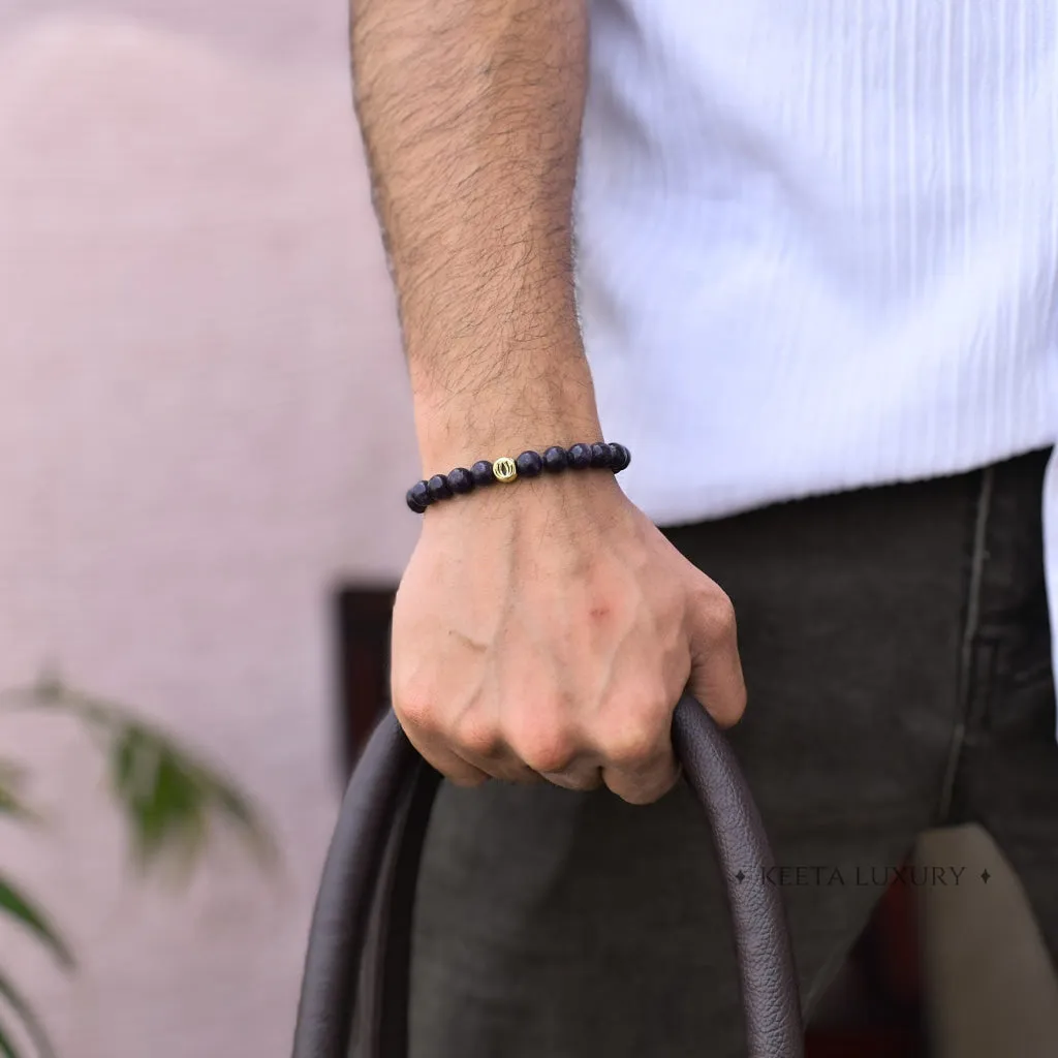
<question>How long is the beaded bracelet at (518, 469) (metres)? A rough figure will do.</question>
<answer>0.07 metres</answer>
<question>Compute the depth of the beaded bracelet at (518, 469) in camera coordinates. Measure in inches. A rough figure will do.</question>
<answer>23 inches</answer>
